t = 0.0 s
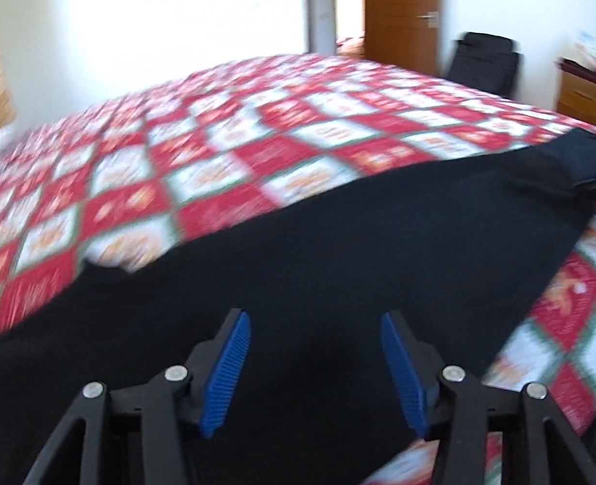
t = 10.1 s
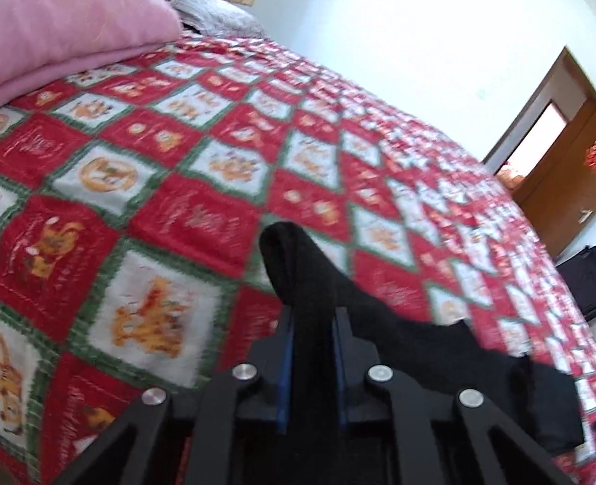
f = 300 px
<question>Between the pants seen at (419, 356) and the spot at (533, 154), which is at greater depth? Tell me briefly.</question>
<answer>The spot at (533, 154), I'd say.</answer>
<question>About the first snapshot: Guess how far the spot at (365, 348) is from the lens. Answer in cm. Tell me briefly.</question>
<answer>The depth is 13.2 centimetres.</answer>
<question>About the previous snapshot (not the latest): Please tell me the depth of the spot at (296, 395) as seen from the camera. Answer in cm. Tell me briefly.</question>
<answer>About 12.0 centimetres from the camera.</answer>
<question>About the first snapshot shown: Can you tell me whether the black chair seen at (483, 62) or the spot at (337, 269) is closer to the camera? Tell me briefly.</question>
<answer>the spot at (337, 269)</answer>
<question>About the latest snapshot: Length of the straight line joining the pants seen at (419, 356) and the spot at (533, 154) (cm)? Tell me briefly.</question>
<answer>Around 505.0 centimetres, point to point.</answer>
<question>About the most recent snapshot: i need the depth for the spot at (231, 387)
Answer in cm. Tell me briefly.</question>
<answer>6.9 centimetres from the camera.</answer>
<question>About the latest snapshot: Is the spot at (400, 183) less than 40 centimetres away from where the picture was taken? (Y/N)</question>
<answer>N</answer>
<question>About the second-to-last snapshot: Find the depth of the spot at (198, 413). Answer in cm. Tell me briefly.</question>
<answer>Around 6.4 centimetres.</answer>
